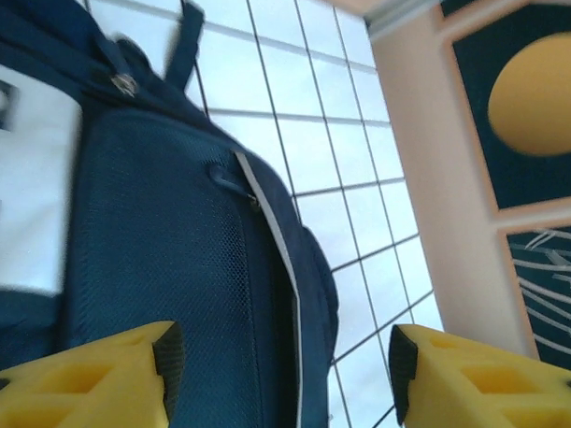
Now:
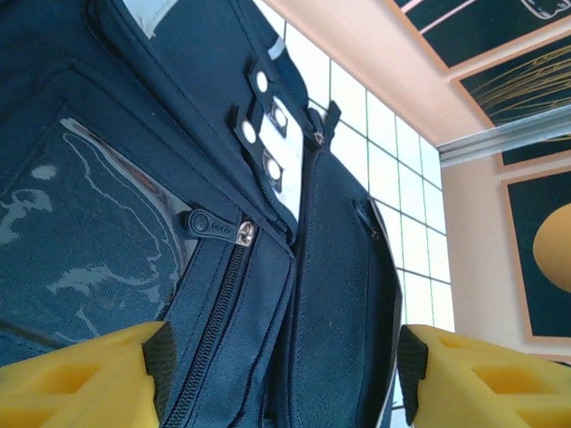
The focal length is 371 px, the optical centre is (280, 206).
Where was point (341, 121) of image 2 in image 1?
[209, 26]
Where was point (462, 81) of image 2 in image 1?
out of view
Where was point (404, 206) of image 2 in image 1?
[328, 108]
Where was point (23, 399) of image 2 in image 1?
on the gripper
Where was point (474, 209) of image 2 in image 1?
[418, 82]
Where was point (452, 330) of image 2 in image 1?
[415, 227]
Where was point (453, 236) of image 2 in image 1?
[399, 122]
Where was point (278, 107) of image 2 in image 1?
out of view
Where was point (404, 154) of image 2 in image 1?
[315, 40]
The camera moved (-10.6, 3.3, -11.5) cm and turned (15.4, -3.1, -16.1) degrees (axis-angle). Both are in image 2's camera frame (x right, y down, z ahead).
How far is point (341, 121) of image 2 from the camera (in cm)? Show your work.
Match in image 1: (209, 26)
Lens distortion: small
Without the rotation = (209, 26) rotated by (-15.4, 3.1, 16.1) degrees = (269, 128)
Disparity in x = 269 - 341 = -72 px
Pixels from centre = 269 - 280 = -11 px
Depth = (focal length * move right - pixels from centre * move ahead) / disparity = (371 * (-10.6) - (-11) * (-11.5)) / (-72) = (-3932.6 - 126.5) / (-72) = -4059.1 / (-72) = 56.4 cm
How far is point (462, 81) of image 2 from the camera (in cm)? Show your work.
Match in image 1: out of view, so can't triangulate
Estimated depth: about 65.9 cm
